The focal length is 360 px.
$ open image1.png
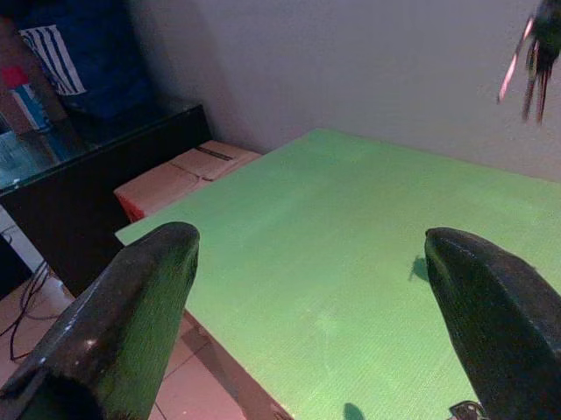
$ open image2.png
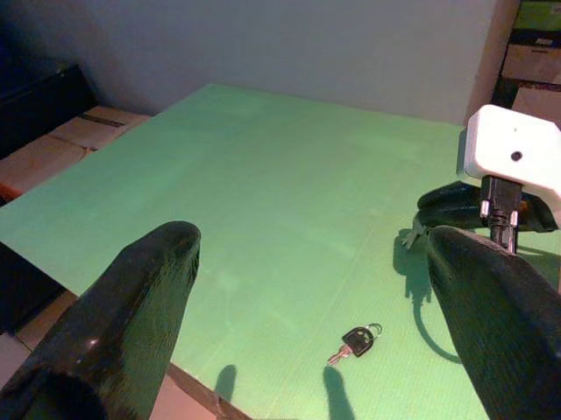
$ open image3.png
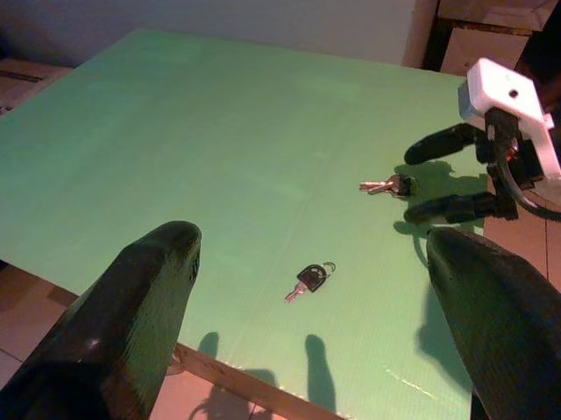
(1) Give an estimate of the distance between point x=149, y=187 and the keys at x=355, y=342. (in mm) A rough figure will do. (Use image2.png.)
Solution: 321 mm
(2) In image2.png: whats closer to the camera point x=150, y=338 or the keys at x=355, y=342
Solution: point x=150, y=338
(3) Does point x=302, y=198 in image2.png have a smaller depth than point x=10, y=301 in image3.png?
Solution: yes
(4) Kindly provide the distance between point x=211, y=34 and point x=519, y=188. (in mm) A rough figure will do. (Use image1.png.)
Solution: 693 mm
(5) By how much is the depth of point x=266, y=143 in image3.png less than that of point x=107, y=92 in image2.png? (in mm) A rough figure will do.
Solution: 460 mm
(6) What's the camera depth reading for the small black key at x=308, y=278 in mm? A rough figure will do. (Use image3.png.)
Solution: 300 mm
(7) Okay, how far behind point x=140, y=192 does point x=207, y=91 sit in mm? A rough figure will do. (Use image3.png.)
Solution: 116 mm
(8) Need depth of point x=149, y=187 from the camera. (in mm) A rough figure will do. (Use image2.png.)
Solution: 457 mm
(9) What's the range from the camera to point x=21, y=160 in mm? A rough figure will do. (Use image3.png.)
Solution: 406 mm
